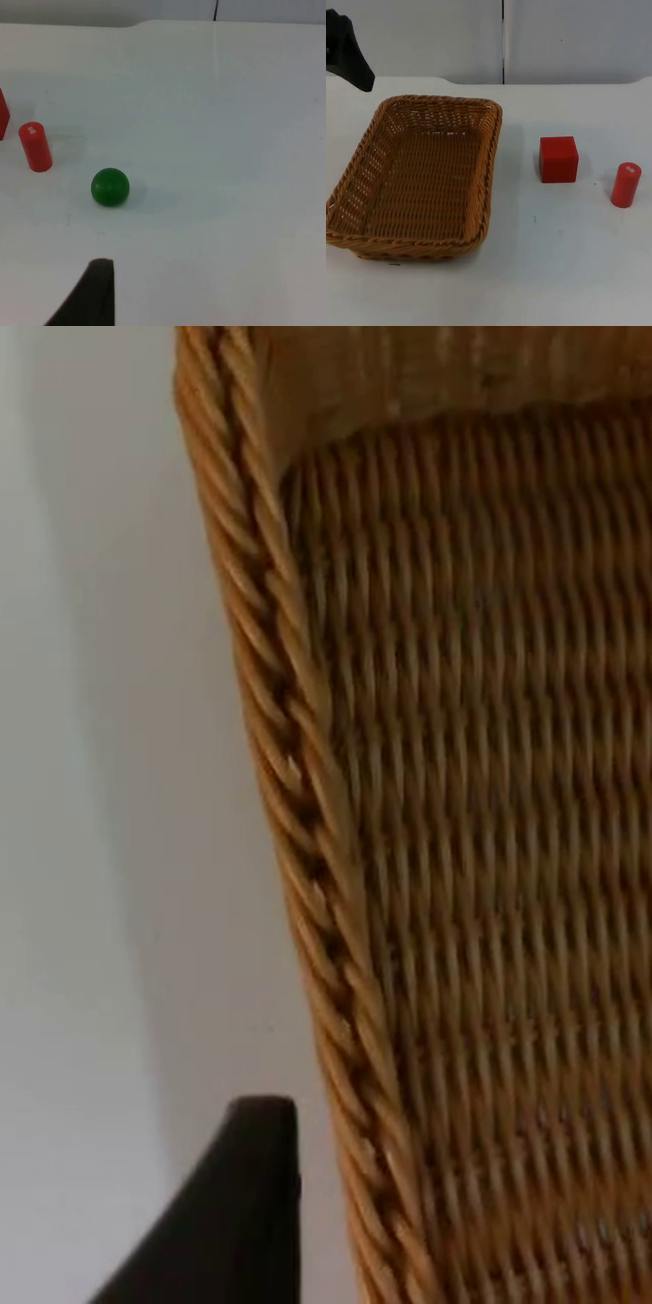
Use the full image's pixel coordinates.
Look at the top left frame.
Would you mind estimating how wide the cylinder at pixel (35, 145) is?
[A] 2.9 cm
[B] 1.7 cm
[A]
Please report the distance between the lens and the cylinder at pixel (35, 145).
[A] 24.3 cm
[B] 47.5 cm
[C] 93.0 cm
[B]
